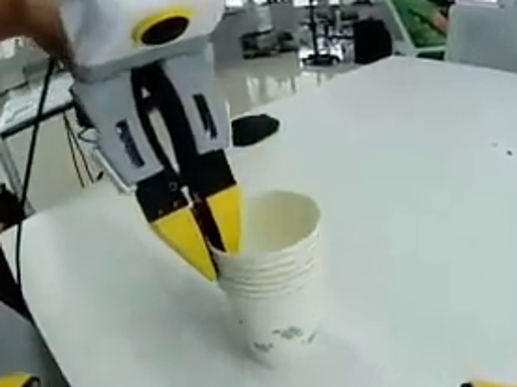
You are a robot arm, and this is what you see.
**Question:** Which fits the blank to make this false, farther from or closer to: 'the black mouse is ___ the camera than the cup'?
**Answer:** Closer to.

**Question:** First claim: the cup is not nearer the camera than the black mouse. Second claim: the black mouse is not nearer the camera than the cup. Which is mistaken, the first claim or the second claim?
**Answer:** The first claim.

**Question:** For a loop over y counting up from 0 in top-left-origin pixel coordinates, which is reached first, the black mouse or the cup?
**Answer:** The black mouse.

